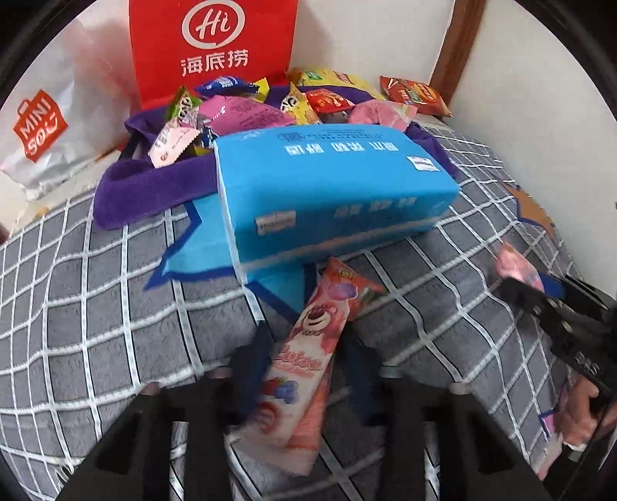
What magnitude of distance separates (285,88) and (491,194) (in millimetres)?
336

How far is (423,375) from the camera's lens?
11.2 cm

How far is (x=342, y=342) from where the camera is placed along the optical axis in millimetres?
103

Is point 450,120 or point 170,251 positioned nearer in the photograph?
point 170,251

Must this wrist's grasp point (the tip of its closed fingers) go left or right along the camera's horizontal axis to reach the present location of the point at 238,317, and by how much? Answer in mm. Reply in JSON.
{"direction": "left", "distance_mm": 37}

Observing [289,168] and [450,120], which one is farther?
[450,120]

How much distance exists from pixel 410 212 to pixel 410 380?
0.341 ft

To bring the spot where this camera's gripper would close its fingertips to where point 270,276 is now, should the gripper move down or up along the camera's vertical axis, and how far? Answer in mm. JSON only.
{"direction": "up", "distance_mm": 30}

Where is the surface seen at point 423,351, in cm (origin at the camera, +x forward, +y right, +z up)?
(12.2, 7.2, -5.0)

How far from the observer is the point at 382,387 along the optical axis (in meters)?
0.072

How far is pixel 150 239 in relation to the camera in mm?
149

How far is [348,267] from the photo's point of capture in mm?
139

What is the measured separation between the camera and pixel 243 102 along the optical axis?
0.521 feet

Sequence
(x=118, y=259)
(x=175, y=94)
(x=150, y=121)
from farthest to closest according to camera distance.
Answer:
(x=150, y=121)
(x=175, y=94)
(x=118, y=259)

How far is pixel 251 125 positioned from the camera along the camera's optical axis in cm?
17.1

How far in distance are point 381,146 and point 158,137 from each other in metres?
0.208

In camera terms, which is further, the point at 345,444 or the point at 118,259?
the point at 118,259

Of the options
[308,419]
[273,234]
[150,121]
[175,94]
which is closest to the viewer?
[308,419]

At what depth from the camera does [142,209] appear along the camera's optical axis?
151mm

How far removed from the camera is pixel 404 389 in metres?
0.067

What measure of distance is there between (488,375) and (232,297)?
0.575 ft

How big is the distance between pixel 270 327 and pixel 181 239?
0.089 m

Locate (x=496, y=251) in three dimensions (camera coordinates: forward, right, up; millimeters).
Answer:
(183, 196, 16)

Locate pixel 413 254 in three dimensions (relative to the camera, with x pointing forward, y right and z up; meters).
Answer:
(0.167, 0.084, 0.010)

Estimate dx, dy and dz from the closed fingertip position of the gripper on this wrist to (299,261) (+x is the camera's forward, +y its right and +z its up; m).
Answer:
(0.011, -0.002, 0.038)

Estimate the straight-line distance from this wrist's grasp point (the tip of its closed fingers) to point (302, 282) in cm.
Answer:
3.0

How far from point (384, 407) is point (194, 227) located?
6.35 inches
